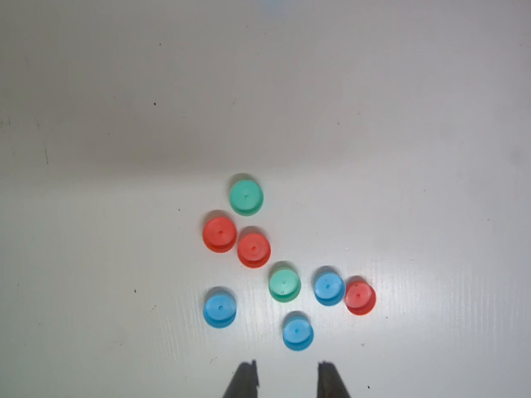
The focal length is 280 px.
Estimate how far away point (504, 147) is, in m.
0.238
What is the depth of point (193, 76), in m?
0.209
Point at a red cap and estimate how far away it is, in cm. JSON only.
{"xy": [219, 229], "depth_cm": 22.2}
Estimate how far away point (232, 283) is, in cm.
23.2
